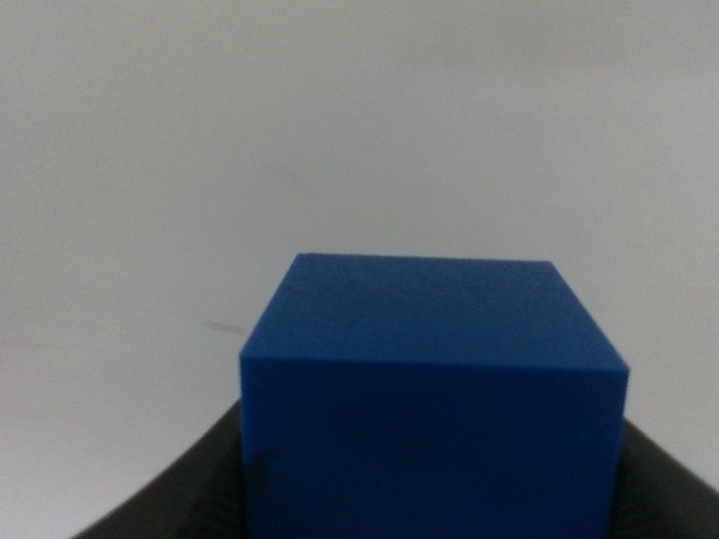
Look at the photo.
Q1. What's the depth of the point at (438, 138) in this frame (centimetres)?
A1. 22.3 cm from the camera.

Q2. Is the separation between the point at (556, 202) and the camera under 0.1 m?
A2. nope

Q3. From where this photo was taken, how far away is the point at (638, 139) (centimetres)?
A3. Roughly 21.8 cm from the viewpoint.

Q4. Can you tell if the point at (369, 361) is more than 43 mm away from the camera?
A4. yep

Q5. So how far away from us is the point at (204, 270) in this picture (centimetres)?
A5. About 24.1 cm from the camera.

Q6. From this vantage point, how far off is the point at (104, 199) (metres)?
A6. It's about 0.237 m away.

